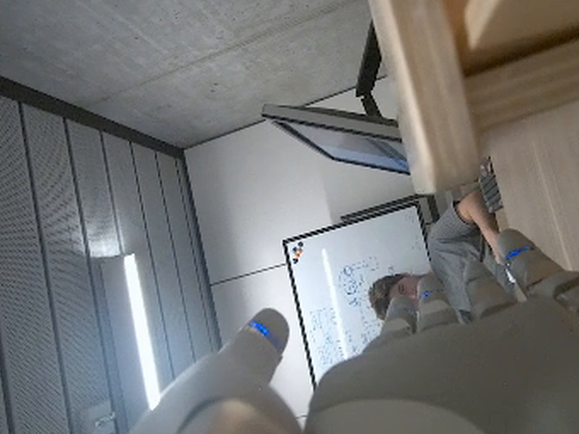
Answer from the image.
The spot at (259, 38) is how far from the camera? Round it. Don't use digits. -> one hundred seventy-four centimetres
Checking: how far is the spot at (329, 285) from my camera right now? Round it. Don't use digits. -> two hundred nine centimetres
The spot at (433, 261) from the spot at (203, 21), distance? Round it. Don't use digits. -> one hundred thirty-two centimetres
Quick one: depth of the spot at (203, 21)? Round it. Don't use digits. -> one hundred fifty-eight centimetres
What's the z-distance of the spot at (89, 264) from the camera? Round it. Don't use digits. -> one hundred eighty-four centimetres
Can you tell how far the spot at (264, 63) is from the camera? Round it. Don't use digits. -> one hundred ninety-three centimetres
How far away from the viewer does the spot at (266, 285) sit? Round it. Don't use digits. -> two hundred forty-nine centimetres
